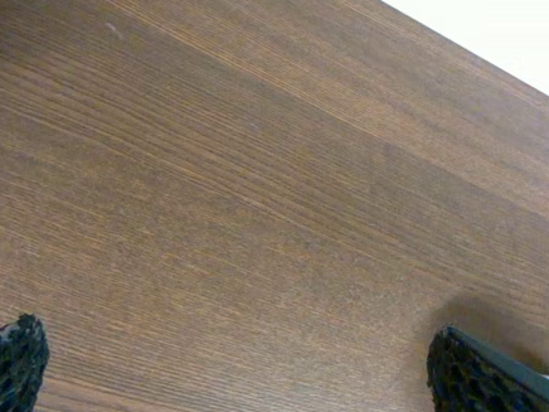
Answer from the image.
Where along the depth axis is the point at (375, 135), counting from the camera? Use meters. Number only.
0.360
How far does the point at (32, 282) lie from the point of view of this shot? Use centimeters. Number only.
23.4
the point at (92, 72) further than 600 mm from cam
Nope.
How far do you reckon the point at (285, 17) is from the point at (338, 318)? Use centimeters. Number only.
25.4
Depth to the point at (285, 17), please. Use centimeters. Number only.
35.5
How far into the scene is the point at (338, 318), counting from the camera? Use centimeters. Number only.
30.4
